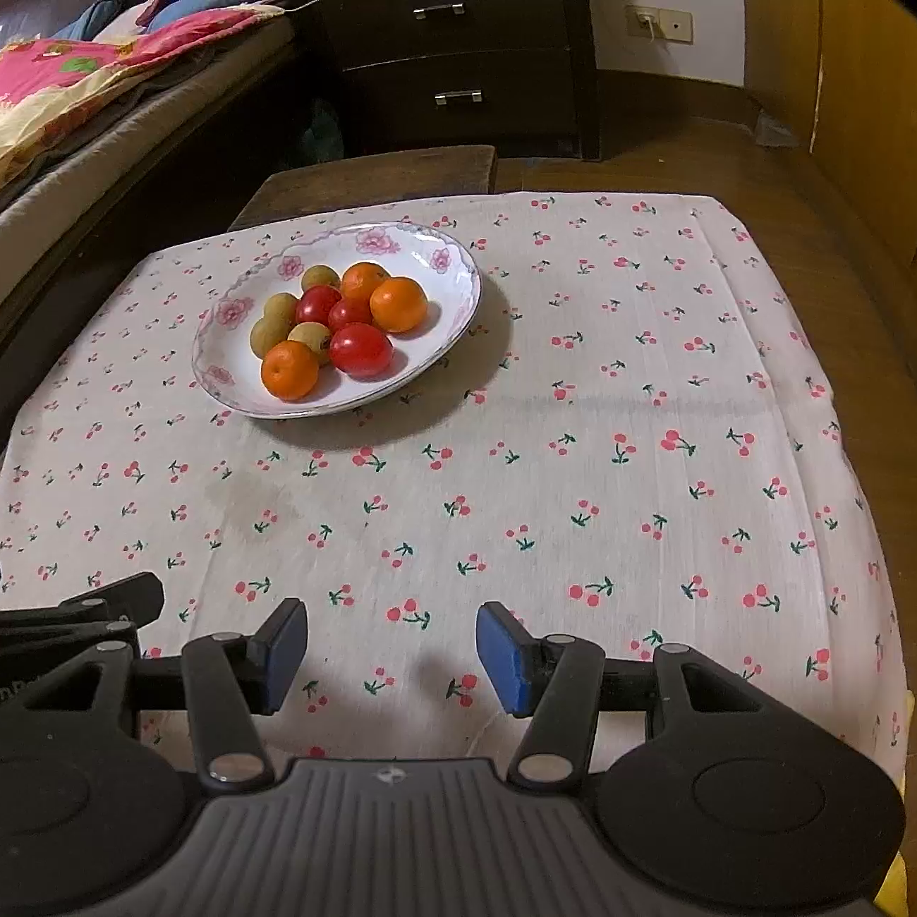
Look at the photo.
1. Which side of the frame should the arm head for if it wants to avoid the cherry-print cloth seen at [622, 460]: right or left?
(a) left
(b) right
a
2. If the camera's near clipping plane were pushed steadily outward, which of the dark drawer chest or the tomato seen at [359, 348] would get clipped first?
(a) the dark drawer chest
(b) the tomato
b
3. If a cover slid in from the right edge of the image, would the dark drawer chest be hidden before or after the tomato seen at [359, 348]?
(a) before
(b) after
a
4. Does the tomato seen at [359, 348] sit sideways between the dark drawer chest and the image's left edge?
(a) yes
(b) no
a
5. With y growing downward, would a filter keeping objects whose y is smaller than the y of the tomato seen at [359, 348] keep the dark drawer chest?
(a) no
(b) yes
b
